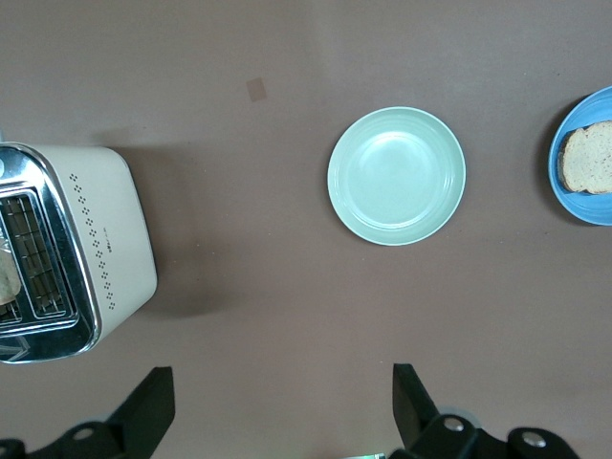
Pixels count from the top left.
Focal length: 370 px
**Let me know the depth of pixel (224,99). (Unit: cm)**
53.8

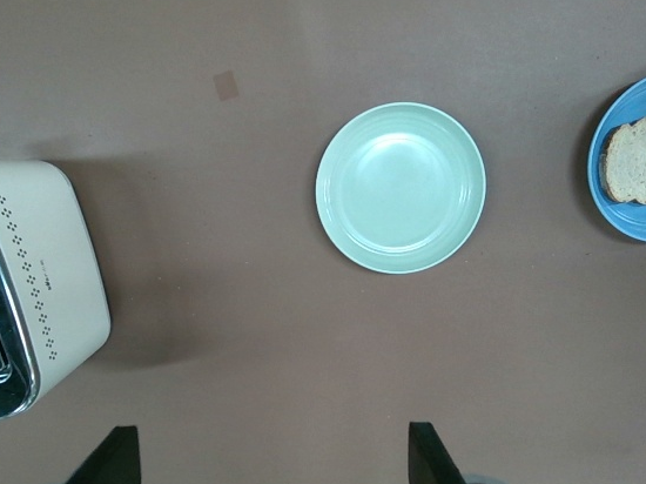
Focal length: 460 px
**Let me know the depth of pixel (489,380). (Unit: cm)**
60.5

